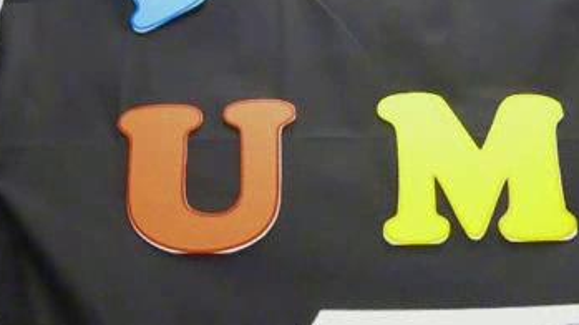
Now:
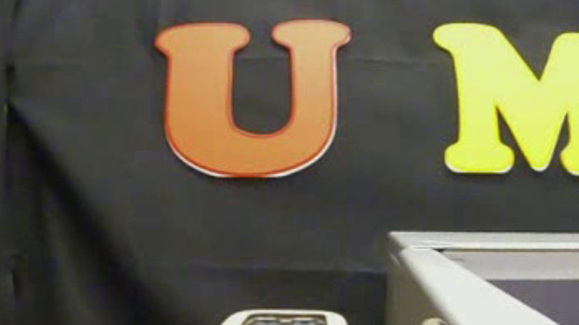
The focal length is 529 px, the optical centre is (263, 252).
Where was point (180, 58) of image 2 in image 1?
[139, 140]
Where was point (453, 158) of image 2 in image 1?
[391, 231]
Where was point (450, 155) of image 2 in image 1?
[388, 228]
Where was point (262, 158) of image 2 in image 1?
[213, 236]
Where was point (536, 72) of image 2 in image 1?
[478, 139]
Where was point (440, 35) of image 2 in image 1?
[384, 107]
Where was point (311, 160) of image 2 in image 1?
[257, 237]
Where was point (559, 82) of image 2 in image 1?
[501, 148]
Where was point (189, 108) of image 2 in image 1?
[148, 189]
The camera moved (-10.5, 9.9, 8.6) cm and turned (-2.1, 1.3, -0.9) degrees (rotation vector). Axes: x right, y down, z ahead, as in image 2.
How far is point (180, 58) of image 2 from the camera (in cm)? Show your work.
Same point in image 1: (139, 140)
Lens distortion: too large to triangulate
Depth ~ 83.9 cm
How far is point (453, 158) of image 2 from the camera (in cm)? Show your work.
Same point in image 1: (391, 231)
Lens distortion: too large to triangulate
Depth ~ 80.2 cm
